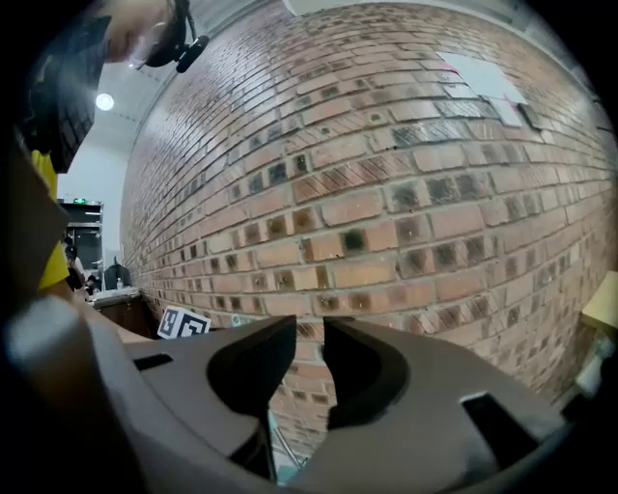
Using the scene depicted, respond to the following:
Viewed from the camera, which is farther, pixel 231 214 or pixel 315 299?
pixel 231 214

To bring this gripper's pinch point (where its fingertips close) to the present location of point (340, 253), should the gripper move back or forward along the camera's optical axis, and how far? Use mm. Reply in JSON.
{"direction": "forward", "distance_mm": 165}

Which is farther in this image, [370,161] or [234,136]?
[234,136]

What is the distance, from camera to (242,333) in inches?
2.67

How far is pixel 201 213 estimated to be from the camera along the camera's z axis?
41.9 centimetres

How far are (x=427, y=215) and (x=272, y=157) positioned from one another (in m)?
0.35

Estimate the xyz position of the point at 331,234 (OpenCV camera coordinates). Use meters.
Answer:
(0.042, -0.021, 0.276)

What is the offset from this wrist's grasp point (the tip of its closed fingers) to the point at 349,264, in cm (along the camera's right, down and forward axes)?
(8.1, -1.7, 16.0)

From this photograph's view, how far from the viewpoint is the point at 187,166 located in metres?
0.47

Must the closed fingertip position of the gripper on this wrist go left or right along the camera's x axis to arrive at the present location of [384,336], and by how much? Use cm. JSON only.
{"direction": "right", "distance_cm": 4.7}

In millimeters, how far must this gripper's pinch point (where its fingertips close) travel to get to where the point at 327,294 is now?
186

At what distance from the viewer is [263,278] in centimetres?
33.5

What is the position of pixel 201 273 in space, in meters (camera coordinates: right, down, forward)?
(-0.371, 0.096, 0.429)

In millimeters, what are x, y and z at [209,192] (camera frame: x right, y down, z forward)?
(-325, -173, 403)

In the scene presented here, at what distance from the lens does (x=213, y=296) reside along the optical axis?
1.348ft

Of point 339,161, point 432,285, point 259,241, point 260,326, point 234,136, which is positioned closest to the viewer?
point 260,326

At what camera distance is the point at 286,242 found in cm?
31.0

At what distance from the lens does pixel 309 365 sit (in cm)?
30.3

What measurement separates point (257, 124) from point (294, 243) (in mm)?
360

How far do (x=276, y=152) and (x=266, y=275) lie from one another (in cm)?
29.5

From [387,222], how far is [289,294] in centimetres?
24.8

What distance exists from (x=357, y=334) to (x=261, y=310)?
1.083 ft

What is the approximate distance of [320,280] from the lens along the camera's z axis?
0.29 metres

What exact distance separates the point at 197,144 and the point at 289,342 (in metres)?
0.75

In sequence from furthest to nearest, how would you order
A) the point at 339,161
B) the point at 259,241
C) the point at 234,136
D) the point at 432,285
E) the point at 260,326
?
the point at 234,136
the point at 259,241
the point at 339,161
the point at 432,285
the point at 260,326

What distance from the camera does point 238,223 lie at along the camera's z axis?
35.7cm
